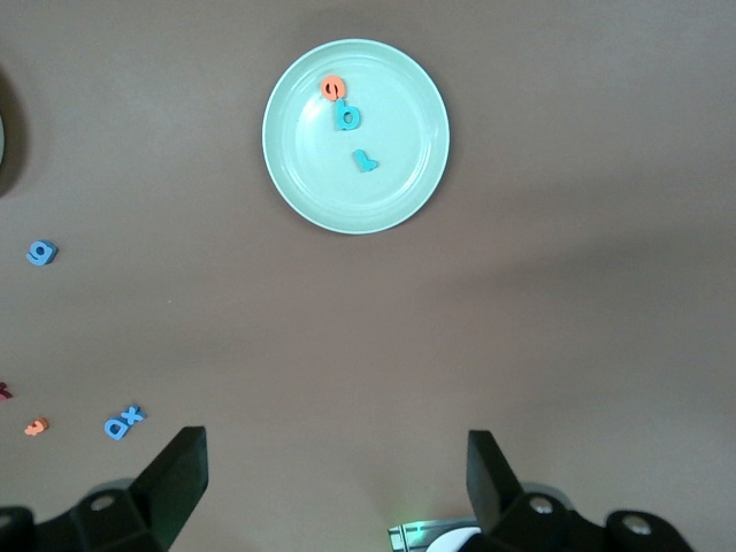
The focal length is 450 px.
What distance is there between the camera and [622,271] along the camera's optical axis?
1.756 feet

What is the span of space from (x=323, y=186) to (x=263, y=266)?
125mm

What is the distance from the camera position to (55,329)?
1.914 feet

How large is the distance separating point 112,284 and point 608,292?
0.621m

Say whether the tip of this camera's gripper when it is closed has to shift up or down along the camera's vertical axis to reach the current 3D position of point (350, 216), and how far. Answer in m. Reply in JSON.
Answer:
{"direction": "up", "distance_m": 0.130}

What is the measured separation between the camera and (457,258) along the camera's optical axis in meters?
0.536

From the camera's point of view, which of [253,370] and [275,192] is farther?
[253,370]

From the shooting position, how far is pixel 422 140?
19.15 inches

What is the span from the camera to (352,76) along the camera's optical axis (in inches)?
18.42

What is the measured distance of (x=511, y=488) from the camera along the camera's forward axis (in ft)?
0.374

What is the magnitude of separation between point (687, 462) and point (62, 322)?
87.7 cm

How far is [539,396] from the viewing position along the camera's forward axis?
1.951 feet

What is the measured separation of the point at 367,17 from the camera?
457 mm

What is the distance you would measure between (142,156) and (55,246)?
16.6cm

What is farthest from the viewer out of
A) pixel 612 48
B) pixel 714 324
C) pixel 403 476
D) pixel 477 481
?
pixel 403 476

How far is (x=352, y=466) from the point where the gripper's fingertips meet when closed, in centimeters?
52.3

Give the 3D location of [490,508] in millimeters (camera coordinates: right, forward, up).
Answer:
(32, 120, -63)

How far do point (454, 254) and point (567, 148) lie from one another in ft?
0.560

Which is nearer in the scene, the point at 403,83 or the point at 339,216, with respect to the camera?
the point at 403,83

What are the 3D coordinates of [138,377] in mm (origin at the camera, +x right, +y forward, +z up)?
(-318, 604, -137)

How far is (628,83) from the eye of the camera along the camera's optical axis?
0.469 meters

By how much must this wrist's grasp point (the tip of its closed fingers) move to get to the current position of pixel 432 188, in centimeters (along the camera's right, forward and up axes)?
(7.9, 32.6, 15.9)

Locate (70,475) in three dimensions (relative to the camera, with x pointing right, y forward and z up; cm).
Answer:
(-45.2, 66.3, -29.8)

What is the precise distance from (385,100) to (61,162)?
0.381 metres

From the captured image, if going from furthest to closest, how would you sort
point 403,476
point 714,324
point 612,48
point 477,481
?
point 403,476
point 714,324
point 612,48
point 477,481

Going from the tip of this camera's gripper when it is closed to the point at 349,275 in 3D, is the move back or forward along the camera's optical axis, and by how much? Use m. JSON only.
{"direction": "forward", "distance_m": 0.384}

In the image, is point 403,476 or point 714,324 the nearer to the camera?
point 714,324
